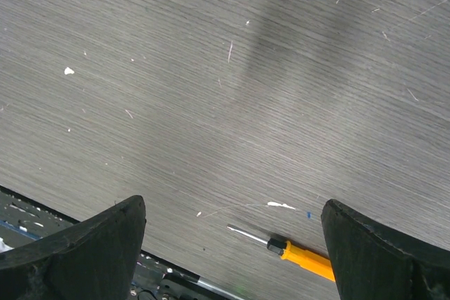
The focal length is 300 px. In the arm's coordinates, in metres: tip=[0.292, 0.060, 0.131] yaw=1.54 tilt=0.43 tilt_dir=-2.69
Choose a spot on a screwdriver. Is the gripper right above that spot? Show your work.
Screwdriver: pixel (305, 258)
Spot straight below the gripper: (265, 121)
Error right in the picture ~ 0.047 m
Error up in the picture ~ -0.140 m
Picture right, in the arm's axes = (cos(yaw), sin(yaw)) = (cos(1.54), sin(1.54)) = (0.031, 1.000)
Picture up, in the arm's axes = (-sin(yaw), cos(yaw)) = (-1.000, 0.031)
Move = error right * picture right + error up * picture up = 0.047 * (0.031, 1.000) + (-0.140) * (-1.000, 0.031) = (0.141, 0.043) m
Target = tip + move = (0.292, 0.060) + (0.141, 0.043) = (0.433, 0.103) m
Length of the move = sqrt(0.141**2 + 0.043**2) = 0.147 m
Lined up (within 0.02 m)? 0.147 >= 0.02, so no
